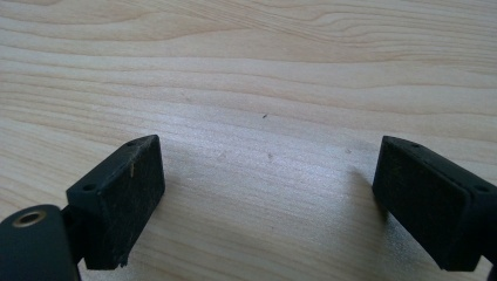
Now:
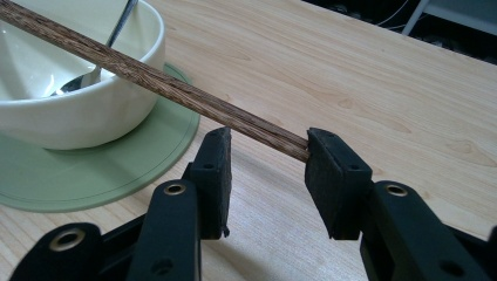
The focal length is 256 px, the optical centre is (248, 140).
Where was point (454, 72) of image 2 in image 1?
out of view
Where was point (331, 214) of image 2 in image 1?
on the gripper
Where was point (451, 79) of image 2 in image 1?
out of view
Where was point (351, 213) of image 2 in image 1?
on the gripper
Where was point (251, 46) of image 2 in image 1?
out of view
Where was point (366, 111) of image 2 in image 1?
out of view
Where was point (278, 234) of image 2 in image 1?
out of view
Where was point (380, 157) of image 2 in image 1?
out of view
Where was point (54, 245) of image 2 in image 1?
on the gripper
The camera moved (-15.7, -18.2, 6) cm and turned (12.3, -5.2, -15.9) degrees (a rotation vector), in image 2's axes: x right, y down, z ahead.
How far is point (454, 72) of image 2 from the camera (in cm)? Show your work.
Match in image 1: out of view, so can't triangulate
Depth ≈ 28.0 cm
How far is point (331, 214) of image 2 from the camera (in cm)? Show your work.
Match in image 1: it moves with the camera, so can't triangulate
Depth ≈ 7.8 cm
